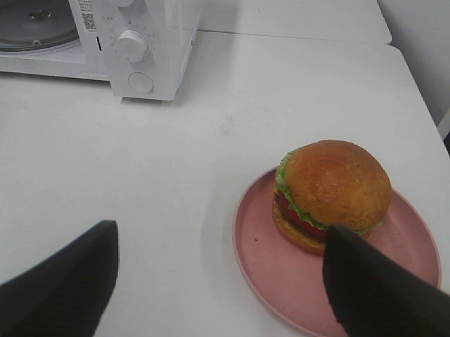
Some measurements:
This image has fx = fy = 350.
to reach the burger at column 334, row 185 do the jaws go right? Yes
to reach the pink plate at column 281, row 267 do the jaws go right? Yes
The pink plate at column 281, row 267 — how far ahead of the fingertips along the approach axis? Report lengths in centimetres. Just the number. 19.5
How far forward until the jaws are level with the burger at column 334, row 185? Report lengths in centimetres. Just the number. 18.7
